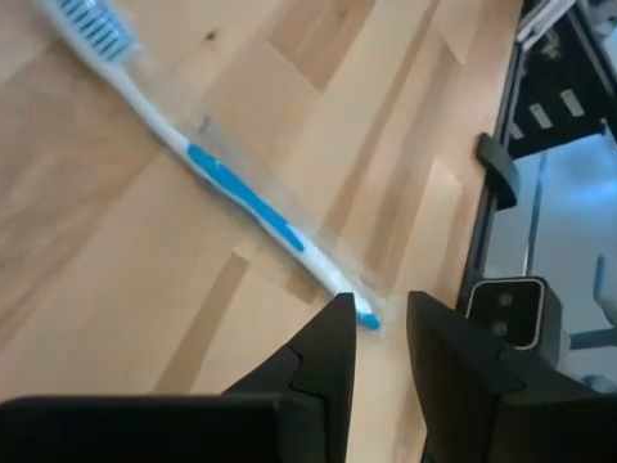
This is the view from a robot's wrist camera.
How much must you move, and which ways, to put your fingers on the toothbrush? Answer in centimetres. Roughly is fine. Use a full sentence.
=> The end effector reaches the toothbrush with its fingertips after moving 10 cm to the left, 7 cm up and 5 cm forward.
